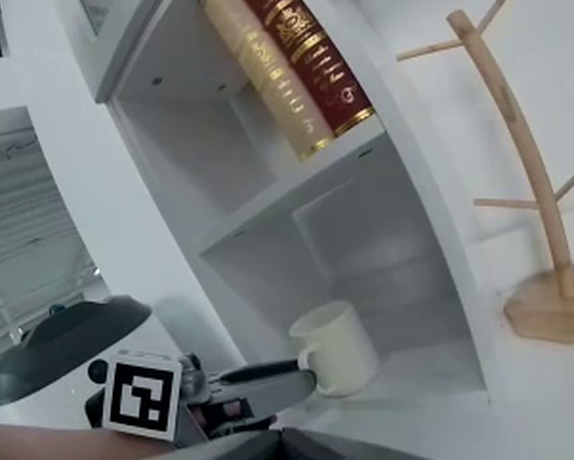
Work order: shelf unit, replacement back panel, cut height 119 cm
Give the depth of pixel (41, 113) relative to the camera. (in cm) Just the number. 119.6
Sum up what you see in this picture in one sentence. A gripper reaches for the handle of a pale mug on a white shelf, with books above it and a wooden branched stand to the right.
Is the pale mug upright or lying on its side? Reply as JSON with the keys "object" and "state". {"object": "mug", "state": "upright"}
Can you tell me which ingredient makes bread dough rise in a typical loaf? Yeast
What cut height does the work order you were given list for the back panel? 119 cm
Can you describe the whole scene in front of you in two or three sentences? A white shelf unit holds two thick books, one cream and one dark red with gold decoration, above a compartment with a pale mug. A gripper carrying a black-and-white square marker reaches in from the lower left towards the mug's handle. A wooden stand with peg-like branches is on the right.
